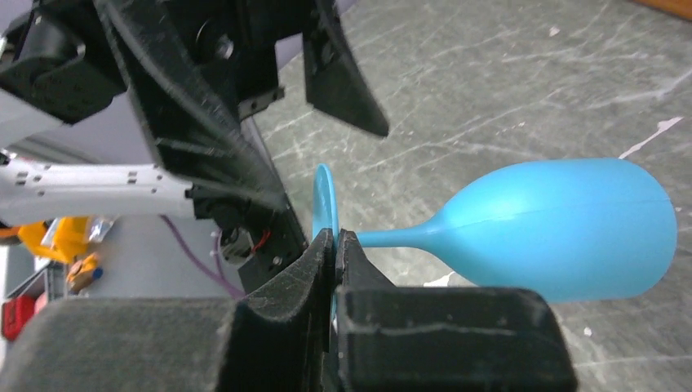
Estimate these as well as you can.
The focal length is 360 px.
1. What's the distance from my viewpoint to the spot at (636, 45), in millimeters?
approximately 401 millimeters
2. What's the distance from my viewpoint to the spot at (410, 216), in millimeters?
approximately 461 millimeters
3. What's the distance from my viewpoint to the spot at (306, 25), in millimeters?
approximately 235 millimeters
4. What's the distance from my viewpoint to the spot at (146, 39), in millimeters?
approximately 152 millimeters
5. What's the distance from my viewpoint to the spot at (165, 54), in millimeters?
approximately 158 millimeters
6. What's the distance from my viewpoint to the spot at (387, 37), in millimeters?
approximately 586 millimeters
